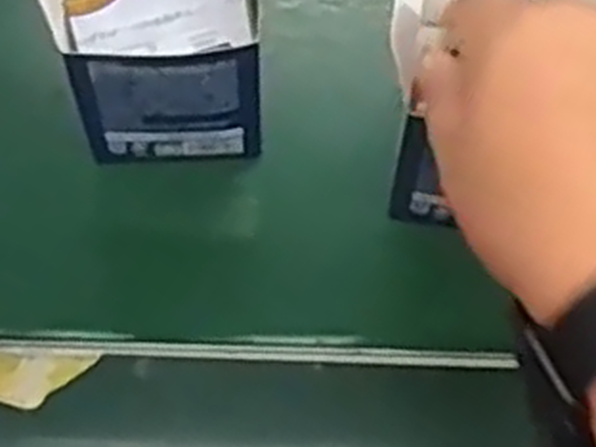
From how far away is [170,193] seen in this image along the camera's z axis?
53.7 cm

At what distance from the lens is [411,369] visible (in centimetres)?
46.0

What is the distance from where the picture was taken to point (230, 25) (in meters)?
0.458

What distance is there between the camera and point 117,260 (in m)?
0.560

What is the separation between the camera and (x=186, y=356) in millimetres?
468

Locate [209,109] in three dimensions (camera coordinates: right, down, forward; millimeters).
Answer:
(-39, -50, 472)

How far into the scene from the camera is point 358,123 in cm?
55.3

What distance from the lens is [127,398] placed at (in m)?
0.466

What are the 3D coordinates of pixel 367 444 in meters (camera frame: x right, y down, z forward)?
(0.029, 0.091, 0.460)

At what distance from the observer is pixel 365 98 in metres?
0.551

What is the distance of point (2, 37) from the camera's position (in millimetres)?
587
